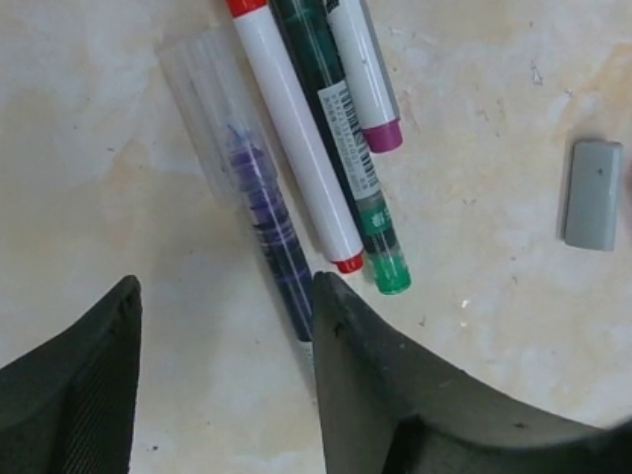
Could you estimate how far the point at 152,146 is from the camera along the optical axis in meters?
0.16

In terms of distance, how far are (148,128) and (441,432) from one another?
0.381 feet

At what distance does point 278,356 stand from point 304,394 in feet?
0.05

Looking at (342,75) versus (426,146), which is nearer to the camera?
(342,75)

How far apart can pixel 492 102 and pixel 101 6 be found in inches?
4.22

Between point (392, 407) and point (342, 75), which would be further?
point (342, 75)

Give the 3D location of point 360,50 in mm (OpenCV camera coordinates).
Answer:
(10, -45, 158)

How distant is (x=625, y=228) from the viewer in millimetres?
211

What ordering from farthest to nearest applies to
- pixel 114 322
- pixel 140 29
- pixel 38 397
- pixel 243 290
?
pixel 243 290
pixel 140 29
pixel 114 322
pixel 38 397

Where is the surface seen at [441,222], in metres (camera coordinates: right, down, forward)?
(0.034, -0.004, 0.190)

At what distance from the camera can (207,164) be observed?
0.536ft

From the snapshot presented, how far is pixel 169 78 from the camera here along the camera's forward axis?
0.508 ft

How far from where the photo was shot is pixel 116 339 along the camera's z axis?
0.339 feet

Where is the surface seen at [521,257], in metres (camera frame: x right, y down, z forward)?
(0.059, 0.006, 0.201)

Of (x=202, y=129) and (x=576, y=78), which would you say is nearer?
(x=202, y=129)

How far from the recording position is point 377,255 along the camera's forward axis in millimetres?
177

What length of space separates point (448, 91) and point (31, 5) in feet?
0.36

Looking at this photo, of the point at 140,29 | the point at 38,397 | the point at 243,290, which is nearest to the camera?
the point at 38,397

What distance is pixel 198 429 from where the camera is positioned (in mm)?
181

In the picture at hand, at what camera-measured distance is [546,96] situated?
0.19 m

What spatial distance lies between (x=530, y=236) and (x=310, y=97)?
8.0 cm

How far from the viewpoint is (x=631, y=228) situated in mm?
211

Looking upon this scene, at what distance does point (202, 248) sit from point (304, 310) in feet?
0.11
